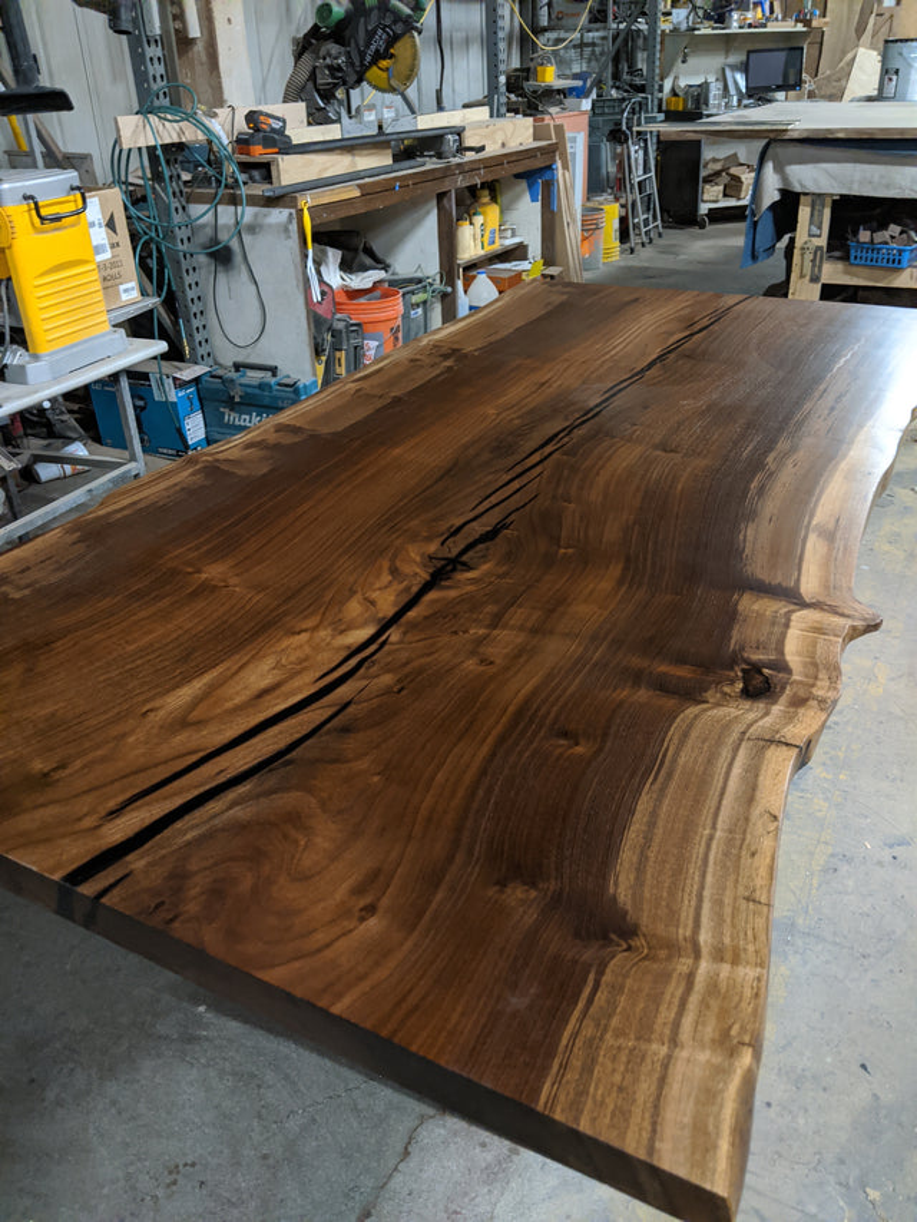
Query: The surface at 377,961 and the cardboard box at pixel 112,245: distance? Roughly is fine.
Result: ~3.5 m.
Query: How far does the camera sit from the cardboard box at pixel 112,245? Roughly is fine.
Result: ~5.0 m.
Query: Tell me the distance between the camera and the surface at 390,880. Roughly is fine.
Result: ~2.4 m.
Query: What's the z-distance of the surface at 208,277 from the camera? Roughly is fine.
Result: ~5.3 m.
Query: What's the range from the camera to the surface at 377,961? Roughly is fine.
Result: ~2.3 m.
